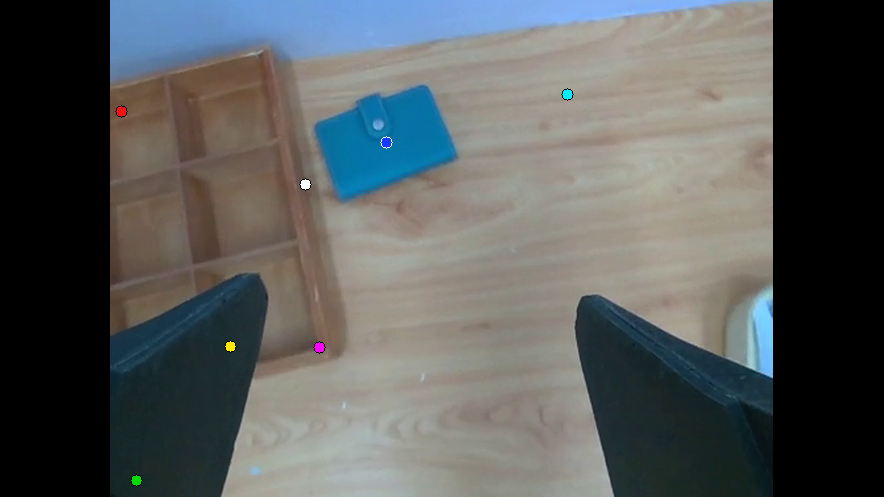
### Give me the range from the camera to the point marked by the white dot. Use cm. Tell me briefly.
About 47.6 cm from the camera.

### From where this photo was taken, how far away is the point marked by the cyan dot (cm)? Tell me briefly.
50.3 cm from the camera.

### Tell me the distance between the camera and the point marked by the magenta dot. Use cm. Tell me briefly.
About 40.9 cm from the camera.

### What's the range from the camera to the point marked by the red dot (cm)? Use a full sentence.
The camera is 47.7 cm from the point marked by the red dot.

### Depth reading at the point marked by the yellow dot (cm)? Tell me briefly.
It's about 13.2 cm away.

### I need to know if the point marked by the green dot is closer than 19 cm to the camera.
yes

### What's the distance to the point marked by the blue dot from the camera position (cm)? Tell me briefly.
That's 47.2 cm.

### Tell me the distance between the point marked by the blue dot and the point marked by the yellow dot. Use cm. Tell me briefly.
Close to 35.7 cm.

